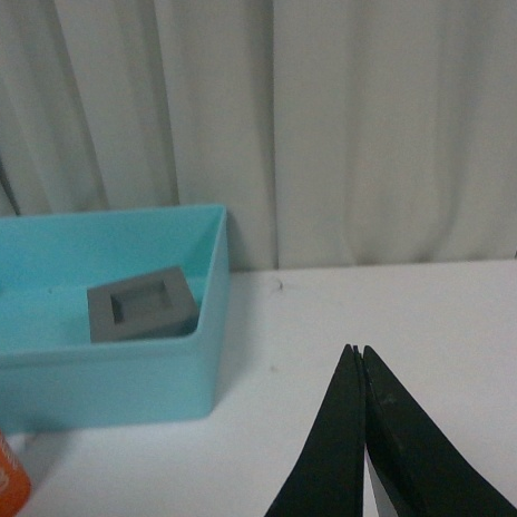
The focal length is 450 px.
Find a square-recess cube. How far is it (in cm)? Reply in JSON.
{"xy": [152, 304], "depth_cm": 41.7}
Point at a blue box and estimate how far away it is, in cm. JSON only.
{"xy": [154, 388], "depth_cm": 35.8}
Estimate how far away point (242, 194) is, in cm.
52.4
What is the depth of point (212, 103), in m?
0.46
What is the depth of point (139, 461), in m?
0.36
